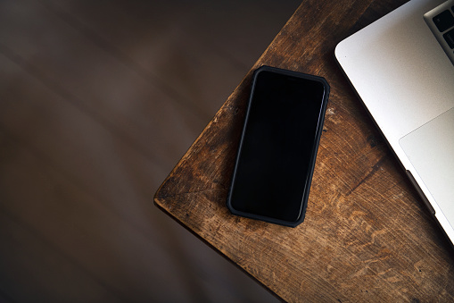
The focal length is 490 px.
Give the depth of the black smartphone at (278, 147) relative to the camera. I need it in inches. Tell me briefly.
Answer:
The range from the camera to the black smartphone at (278, 147) is 19.5in.
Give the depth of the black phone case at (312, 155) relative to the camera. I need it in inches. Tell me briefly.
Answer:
The range from the camera to the black phone case at (312, 155) is 19.4in.
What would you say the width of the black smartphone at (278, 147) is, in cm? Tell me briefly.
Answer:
To grasp the black smartphone at (278, 147), the gripper must open about 7.8cm.
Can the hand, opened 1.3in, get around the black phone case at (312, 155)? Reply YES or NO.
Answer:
NO
